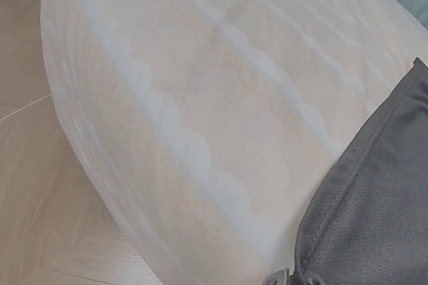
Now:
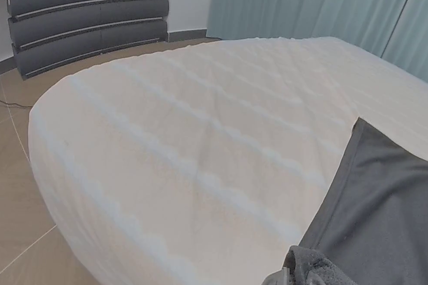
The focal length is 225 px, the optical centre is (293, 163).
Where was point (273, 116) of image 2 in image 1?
[323, 18]
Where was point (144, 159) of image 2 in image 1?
out of view
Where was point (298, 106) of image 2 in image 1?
[350, 24]
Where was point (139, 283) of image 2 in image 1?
[102, 129]
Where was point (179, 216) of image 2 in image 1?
[182, 52]
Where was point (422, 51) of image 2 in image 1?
out of view
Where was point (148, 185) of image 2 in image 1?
[159, 15]
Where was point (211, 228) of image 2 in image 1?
[217, 76]
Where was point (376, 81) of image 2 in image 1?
[427, 51]
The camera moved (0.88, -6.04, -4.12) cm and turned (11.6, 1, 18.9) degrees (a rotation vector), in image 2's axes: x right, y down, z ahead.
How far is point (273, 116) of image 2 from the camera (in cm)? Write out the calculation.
Same point in image 1: (323, 18)
Lens distortion: too large to triangulate
Depth ≈ 31.8 cm
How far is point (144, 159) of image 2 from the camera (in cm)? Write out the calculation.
Same point in image 1: out of view, so can't triangulate
Depth ≈ 19.4 cm
